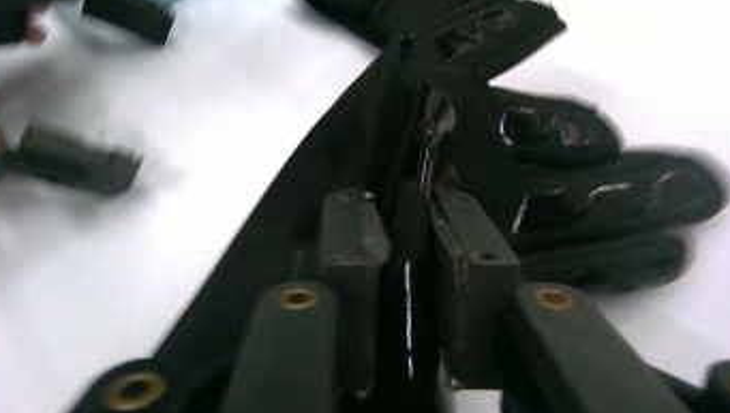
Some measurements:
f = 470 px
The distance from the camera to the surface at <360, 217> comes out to 89 millimetres.
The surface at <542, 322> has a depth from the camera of 65 millimetres.
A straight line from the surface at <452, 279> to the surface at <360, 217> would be 23 millimetres long.
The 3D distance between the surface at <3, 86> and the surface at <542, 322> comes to 288 millimetres.
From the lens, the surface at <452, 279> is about 76 millimetres away.
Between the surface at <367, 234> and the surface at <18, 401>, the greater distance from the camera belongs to the surface at <18, 401>.
